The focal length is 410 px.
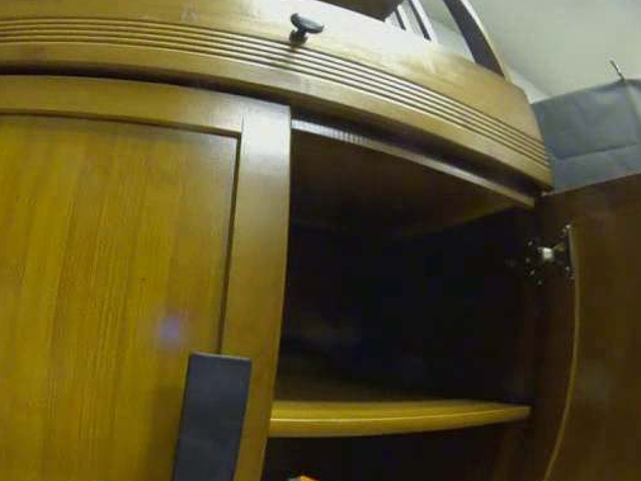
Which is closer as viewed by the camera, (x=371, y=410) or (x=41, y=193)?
(x=41, y=193)

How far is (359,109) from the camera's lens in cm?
29.9

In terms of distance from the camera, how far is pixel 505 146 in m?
0.366

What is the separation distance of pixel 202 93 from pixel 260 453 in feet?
0.859

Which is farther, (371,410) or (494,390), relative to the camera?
(494,390)

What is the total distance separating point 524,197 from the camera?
0.382 metres

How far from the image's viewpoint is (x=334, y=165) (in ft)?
1.191

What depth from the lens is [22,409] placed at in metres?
0.157

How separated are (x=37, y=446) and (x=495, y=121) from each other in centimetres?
48.3

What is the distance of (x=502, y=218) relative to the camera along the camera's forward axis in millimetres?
426

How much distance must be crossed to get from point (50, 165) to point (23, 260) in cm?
6.7

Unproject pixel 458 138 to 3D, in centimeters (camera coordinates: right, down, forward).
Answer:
(12.6, -10.1, 33.7)

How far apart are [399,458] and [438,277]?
28.2 centimetres

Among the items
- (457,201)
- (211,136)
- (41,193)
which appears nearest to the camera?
(41,193)

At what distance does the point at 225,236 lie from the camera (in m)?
0.233

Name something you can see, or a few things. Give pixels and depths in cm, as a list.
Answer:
- dark vertical handle (204, 462): 16.4 cm
- shelf (390, 414): 26.9 cm
- wooden shoe cabinet (98, 33): 23.1 cm

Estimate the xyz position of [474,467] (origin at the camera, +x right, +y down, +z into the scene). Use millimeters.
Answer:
(189, 260, 358)

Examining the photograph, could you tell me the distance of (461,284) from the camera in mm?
471
